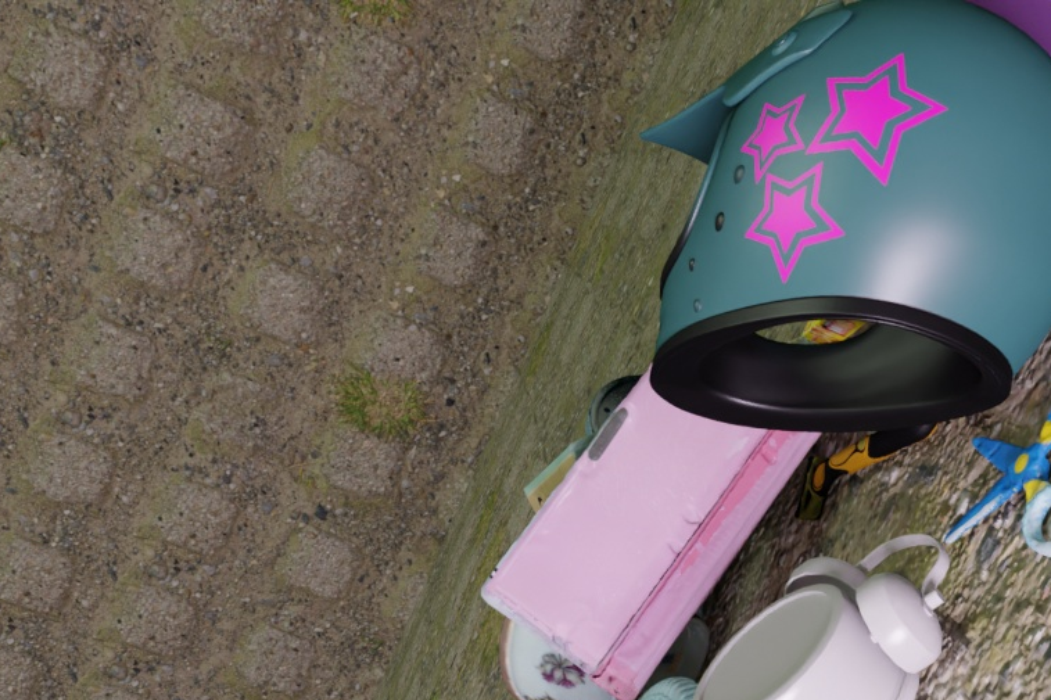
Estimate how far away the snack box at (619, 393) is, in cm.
91.1
